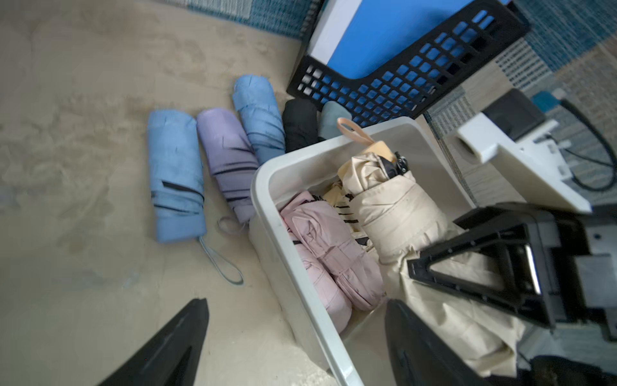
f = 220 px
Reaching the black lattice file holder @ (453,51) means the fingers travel 243 millimetres to the right, 113 millimetres up and 328 millimetres forward.
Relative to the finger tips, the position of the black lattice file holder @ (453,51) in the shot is higher.
